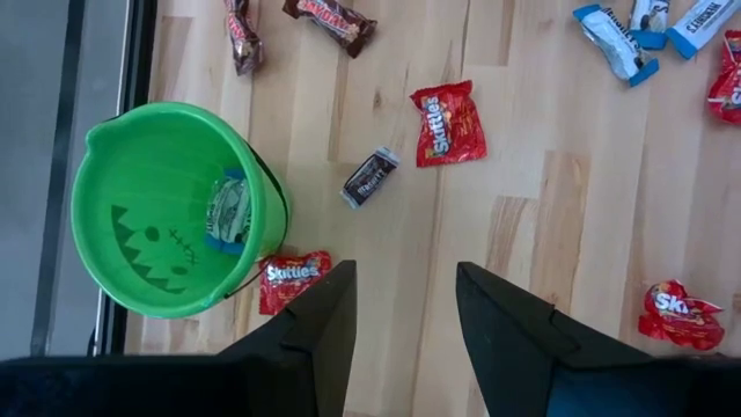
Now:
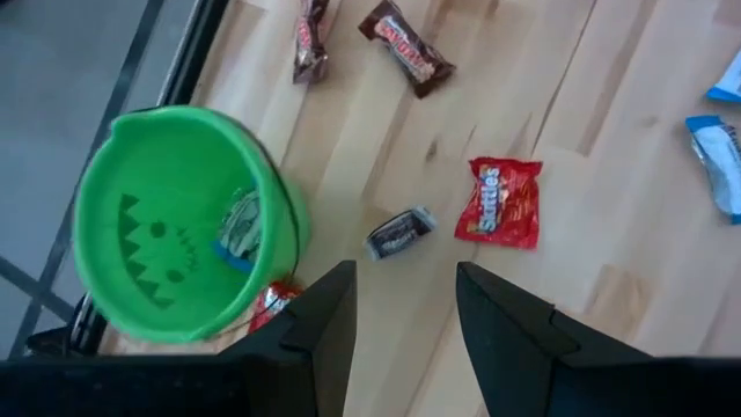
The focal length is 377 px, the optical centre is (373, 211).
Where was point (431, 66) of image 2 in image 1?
[355, 26]
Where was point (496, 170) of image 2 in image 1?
[435, 98]
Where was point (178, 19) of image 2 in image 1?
[100, 71]
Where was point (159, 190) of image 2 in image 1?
[143, 197]
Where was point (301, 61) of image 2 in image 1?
[240, 53]
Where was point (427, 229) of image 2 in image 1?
[392, 166]
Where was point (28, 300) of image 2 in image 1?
hidden
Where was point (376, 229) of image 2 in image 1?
[349, 180]
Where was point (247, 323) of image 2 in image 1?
[257, 302]
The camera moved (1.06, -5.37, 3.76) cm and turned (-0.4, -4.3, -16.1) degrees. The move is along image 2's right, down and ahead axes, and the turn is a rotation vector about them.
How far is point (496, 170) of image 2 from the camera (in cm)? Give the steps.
Same point in image 1: (435, 98)
Lens distortion: small
Corrected for the turn = (435, 98) rotated by (0.4, 4.3, 16.1) degrees = (494, 119)
Disparity in y = 119 - 170 = -51 px
Pixels from centre = 119 - 211 = -92 px
Depth = (focal length * move down - pixels from centre * move ahead) / disparity = (377 * (-5.37) - (-92) * 3.76) / (-51) = (-2024.49 - (-345.92)) / (-51) = -1678.57 / (-51) = 32.9 cm
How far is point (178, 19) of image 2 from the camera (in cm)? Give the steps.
Same point in image 1: (100, 71)
Lens distortion: small
Corrected for the turn = (100, 71) rotated by (0.4, 4.3, 16.1) degrees = (187, 11)
Disparity in x = 187 - 178 = 9 px, too small to triangulate
Depth ≈ 144.7 cm
